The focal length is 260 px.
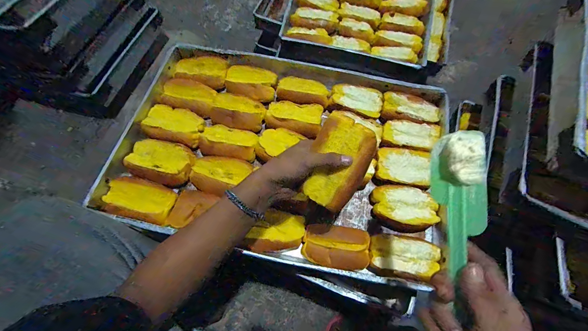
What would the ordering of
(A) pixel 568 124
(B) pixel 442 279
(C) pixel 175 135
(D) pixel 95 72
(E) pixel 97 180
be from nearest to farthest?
1. (B) pixel 442 279
2. (A) pixel 568 124
3. (E) pixel 97 180
4. (C) pixel 175 135
5. (D) pixel 95 72

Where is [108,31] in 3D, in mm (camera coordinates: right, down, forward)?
(-562, -407, 793)

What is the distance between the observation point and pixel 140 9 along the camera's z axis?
0.878m

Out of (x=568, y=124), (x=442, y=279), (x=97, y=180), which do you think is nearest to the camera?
(x=442, y=279)

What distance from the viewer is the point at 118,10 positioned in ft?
2.619

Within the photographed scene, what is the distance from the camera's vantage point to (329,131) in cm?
33.0

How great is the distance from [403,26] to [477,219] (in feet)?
2.405

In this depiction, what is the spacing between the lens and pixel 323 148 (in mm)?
328

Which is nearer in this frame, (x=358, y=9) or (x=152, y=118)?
(x=152, y=118)

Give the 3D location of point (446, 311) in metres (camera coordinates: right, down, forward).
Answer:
(0.132, 0.126, 0.226)

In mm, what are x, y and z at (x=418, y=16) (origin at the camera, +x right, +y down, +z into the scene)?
(375, -447, 787)

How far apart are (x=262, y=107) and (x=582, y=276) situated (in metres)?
0.637

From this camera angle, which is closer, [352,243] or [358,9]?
[352,243]

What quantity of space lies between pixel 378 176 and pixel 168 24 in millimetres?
983

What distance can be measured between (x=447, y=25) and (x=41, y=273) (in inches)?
45.72

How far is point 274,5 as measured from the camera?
0.938m

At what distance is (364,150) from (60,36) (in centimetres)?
81.5

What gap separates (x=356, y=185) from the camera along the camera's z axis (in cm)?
33.9

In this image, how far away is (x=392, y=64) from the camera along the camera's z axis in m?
0.707

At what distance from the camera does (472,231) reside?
0.761 ft

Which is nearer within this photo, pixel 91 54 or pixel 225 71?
pixel 225 71

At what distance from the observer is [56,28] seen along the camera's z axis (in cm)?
63.8

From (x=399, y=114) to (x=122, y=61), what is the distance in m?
0.894
